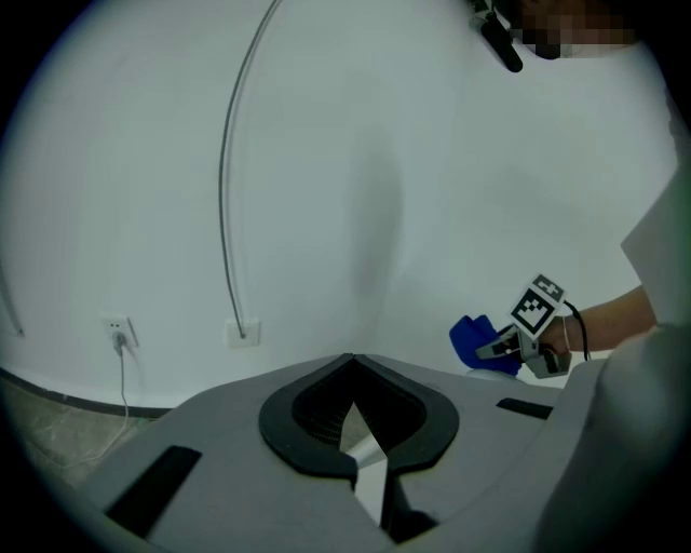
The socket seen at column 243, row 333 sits 38.4 centimetres from the camera.
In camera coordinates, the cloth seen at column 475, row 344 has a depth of 26.9 centimetres.
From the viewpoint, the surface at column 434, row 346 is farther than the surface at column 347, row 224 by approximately 13.9 centimetres.
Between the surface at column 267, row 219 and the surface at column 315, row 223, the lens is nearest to the surface at column 267, row 219.
